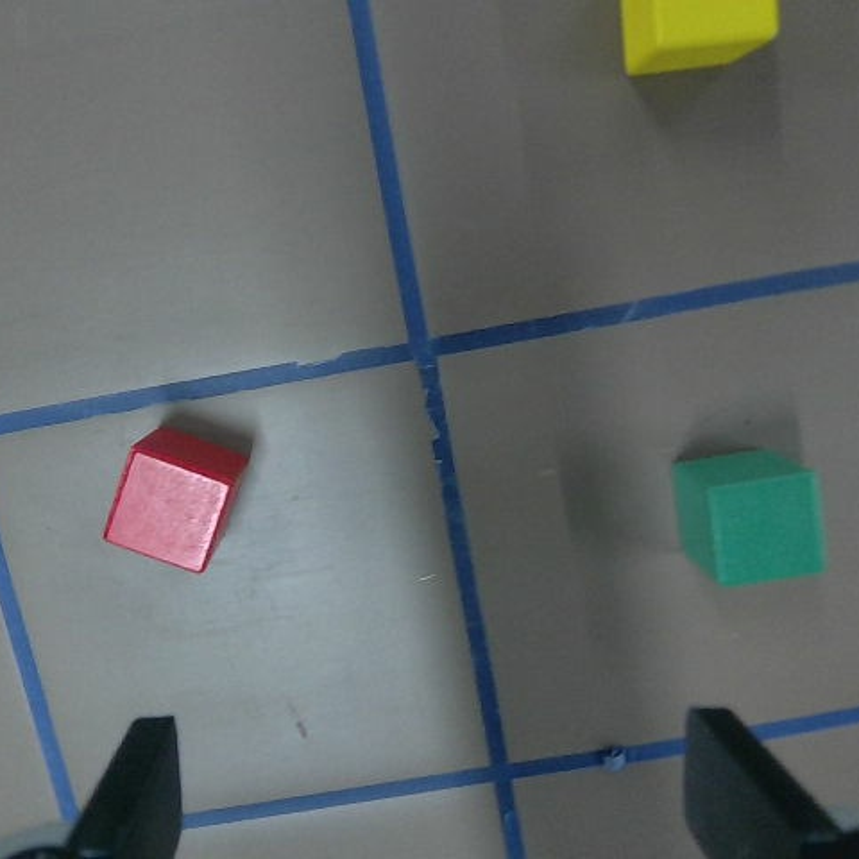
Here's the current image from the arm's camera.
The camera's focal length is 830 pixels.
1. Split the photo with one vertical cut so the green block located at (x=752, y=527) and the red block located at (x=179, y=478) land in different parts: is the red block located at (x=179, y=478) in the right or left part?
left
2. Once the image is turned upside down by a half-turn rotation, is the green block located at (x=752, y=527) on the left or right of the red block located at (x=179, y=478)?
left
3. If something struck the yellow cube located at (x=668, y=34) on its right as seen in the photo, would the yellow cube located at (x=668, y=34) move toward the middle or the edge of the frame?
the middle
